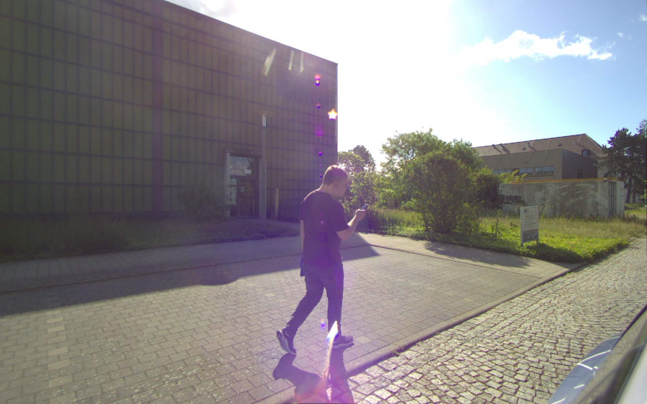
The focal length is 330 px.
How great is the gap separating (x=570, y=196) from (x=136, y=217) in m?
24.1

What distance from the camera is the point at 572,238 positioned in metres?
11.7

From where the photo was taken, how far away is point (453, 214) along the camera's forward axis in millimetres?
11636

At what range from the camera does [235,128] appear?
1813 centimetres

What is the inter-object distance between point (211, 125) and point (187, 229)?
7.43 meters

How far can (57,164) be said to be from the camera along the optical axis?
522 inches

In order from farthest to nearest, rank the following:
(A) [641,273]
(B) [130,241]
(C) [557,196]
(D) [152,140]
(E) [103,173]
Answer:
(C) [557,196]
(D) [152,140]
(E) [103,173]
(B) [130,241]
(A) [641,273]

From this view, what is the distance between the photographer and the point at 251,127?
18774mm

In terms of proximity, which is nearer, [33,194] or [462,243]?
[462,243]

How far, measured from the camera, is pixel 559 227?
14344mm

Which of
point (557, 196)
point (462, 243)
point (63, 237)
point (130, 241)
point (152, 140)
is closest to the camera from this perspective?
point (63, 237)

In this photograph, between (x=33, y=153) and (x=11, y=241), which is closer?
(x=11, y=241)

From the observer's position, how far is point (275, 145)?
19.8 metres

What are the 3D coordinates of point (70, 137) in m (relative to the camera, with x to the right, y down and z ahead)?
(-10.05, -2.35, 13.53)

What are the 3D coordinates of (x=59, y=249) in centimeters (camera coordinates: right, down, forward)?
(-601, 115, 774)

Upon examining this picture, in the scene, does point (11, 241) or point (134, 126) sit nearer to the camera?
point (11, 241)

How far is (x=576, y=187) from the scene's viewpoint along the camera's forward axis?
20131mm

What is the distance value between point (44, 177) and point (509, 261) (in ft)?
53.0

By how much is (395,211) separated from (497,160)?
57.8 metres

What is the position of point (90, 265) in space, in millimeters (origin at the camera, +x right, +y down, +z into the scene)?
(-4530, 1292, 6624)

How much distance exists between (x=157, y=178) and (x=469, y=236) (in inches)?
532

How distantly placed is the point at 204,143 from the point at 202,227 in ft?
19.7

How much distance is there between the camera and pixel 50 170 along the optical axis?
43.0ft
